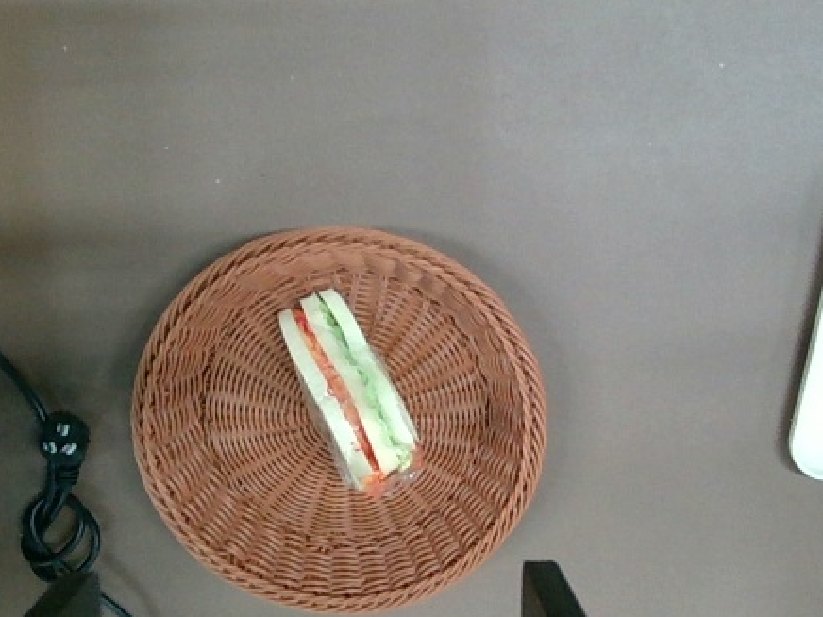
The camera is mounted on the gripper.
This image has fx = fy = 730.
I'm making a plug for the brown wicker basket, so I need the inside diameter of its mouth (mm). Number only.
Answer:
273
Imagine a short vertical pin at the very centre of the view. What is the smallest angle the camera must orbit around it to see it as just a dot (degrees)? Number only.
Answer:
13
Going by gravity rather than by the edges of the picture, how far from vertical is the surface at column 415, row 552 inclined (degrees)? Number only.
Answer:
33
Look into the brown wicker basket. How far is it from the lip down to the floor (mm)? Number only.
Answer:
45
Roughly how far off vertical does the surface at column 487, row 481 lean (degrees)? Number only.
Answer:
33
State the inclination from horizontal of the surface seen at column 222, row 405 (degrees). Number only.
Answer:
3
